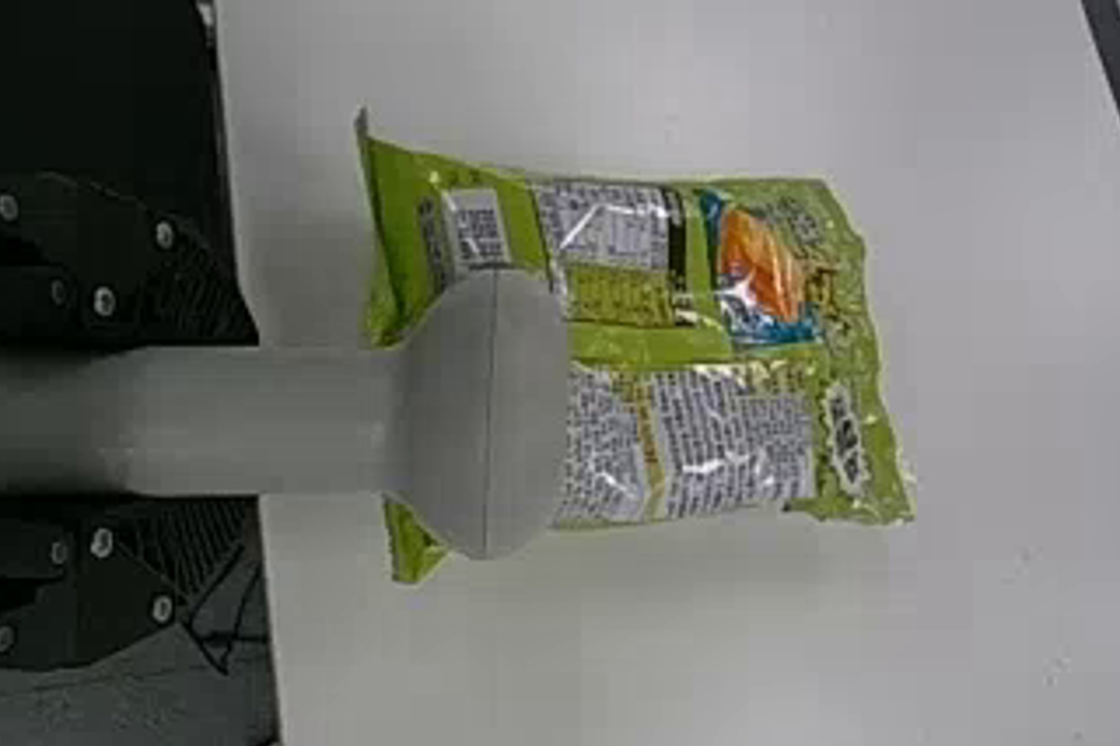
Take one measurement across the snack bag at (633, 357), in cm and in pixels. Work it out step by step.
Physical size ~ 13.4 cm
Opposite edges: (631, 184), (636, 523)
Size in pixels = sqrt((636 - 631)**2 + (523 - 184)**2) = 339 px
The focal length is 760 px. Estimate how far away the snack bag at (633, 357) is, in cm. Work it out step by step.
Depth = focal length * physical size / size in pixels = 760 * 13.4 / 339 = 30.0 cm
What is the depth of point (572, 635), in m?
0.300
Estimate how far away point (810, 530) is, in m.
0.353
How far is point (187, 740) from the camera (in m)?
0.890
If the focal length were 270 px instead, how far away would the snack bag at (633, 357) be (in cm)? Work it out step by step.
Depth = focal length * physical size / size in pixels = 270 * 13.4 / 339 = 10.7 cm
